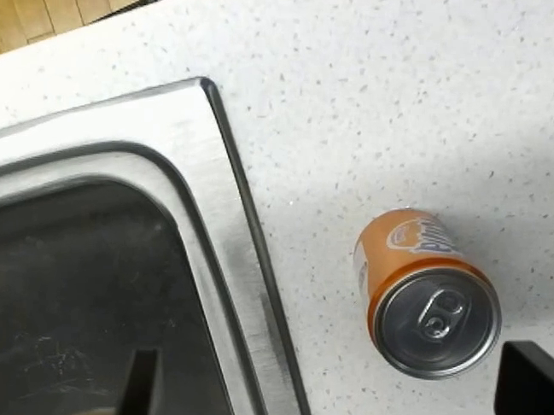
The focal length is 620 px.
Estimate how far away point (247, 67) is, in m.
0.344
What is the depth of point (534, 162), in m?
0.340
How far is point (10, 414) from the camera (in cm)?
61.7
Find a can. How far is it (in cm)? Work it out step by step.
Pixel: (429, 292)
Endpoints: (370, 336), (465, 258)
Size in the image = sqrt((465 - 370)^2 + (336 - 258)^2) = 123 px
True size: about 5.3 cm
Distance = focal length * true size / size in the image = 620 * 5.3 / 123 = 26.7 cm
